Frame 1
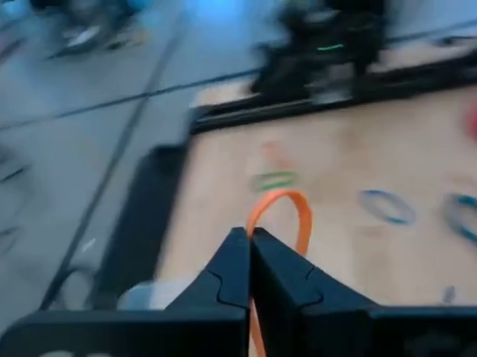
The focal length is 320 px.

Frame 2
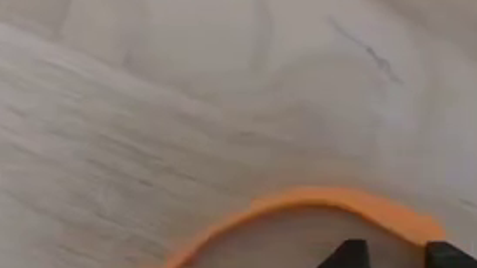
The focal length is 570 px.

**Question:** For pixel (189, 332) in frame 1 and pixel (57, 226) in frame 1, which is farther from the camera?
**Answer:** Pixel (57, 226) in frame 1 sits farther back.

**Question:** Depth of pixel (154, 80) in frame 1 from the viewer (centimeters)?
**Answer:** 269 cm, roughly.

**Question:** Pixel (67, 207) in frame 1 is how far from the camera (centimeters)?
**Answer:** It's about 193 cm away.

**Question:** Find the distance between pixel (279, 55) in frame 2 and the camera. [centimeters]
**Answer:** Its depth is about 9 cm.

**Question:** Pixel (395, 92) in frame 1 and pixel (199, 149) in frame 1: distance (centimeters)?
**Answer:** Roughly 39 cm in a straight line.

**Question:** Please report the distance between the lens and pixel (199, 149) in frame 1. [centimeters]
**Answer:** 68 cm.

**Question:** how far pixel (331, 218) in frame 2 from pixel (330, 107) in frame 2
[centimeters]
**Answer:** 2 cm

